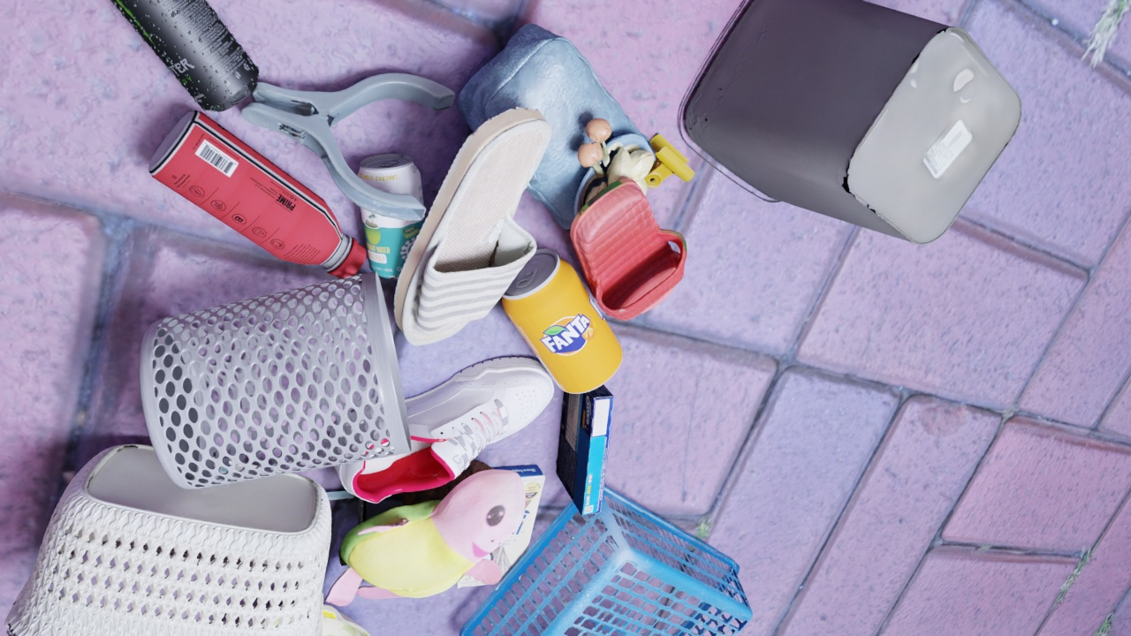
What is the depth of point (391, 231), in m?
0.686
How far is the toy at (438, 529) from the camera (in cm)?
81.5
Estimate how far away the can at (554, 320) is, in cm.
81.6
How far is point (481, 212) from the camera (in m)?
0.666
